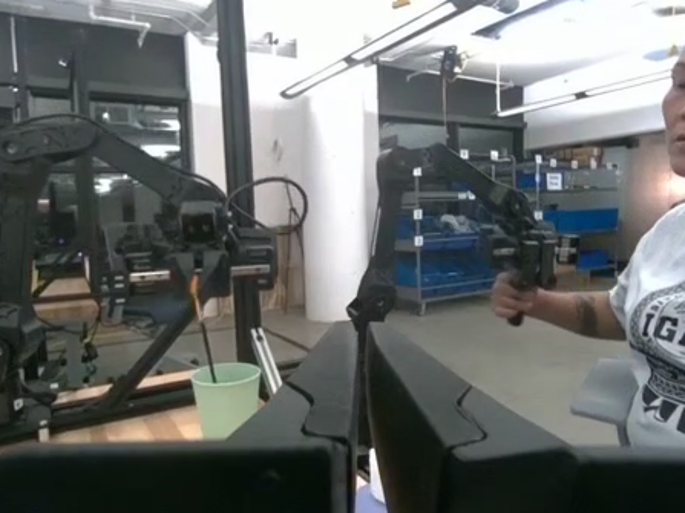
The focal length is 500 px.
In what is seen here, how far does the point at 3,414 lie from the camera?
643 millimetres

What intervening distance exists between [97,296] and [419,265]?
158.53 inches

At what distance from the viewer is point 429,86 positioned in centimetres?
531.9

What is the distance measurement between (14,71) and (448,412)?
4870mm

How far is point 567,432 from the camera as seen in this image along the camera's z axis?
241.8 centimetres

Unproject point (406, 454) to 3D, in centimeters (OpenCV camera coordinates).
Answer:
(0.9, 2.8, 7.2)

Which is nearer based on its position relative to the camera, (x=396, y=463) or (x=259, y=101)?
(x=396, y=463)

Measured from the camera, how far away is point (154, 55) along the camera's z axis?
14.119 ft

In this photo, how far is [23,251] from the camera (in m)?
0.642

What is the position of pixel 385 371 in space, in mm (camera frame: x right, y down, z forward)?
(7, 19, 84)

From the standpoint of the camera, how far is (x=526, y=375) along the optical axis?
3.213 m

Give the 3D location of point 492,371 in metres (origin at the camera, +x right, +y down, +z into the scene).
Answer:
(1.000, 0.767, 3.337)

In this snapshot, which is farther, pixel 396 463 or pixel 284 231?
pixel 284 231

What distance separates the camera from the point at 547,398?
282.8 centimetres

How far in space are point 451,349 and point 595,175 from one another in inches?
118.65

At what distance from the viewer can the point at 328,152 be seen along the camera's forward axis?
4.451m

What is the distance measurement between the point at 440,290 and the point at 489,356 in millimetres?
2008

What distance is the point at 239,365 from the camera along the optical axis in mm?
612

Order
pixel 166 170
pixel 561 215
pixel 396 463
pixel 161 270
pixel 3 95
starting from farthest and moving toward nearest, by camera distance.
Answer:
pixel 561 215 → pixel 3 95 → pixel 166 170 → pixel 161 270 → pixel 396 463

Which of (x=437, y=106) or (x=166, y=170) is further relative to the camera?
(x=437, y=106)

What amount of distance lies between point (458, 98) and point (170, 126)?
3025 mm

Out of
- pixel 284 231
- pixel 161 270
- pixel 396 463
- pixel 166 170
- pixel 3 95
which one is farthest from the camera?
pixel 284 231

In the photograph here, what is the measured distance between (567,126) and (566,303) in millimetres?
5296
